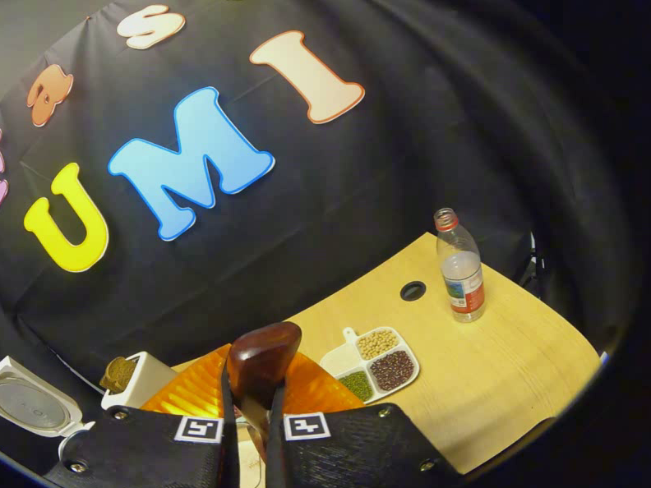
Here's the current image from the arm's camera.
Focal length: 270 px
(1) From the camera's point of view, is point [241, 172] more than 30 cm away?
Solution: Yes.
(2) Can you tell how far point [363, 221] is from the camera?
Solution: 66.0 cm.
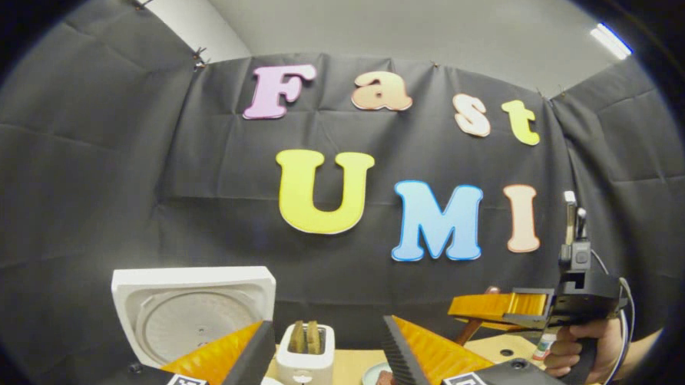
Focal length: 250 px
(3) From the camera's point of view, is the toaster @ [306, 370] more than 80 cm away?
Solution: No.
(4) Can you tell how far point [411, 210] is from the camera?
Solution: 85.8 cm.
